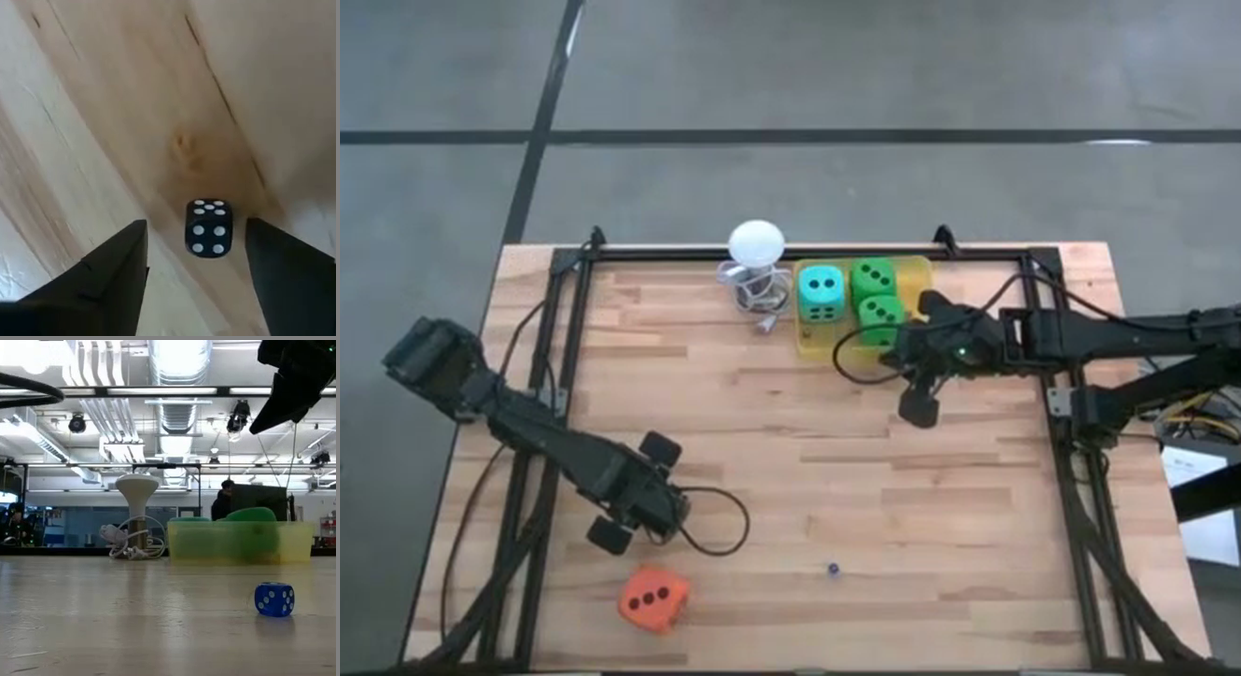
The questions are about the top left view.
From this photo, how wide is the tiny black die @ column 207, row 229?
1.3 cm
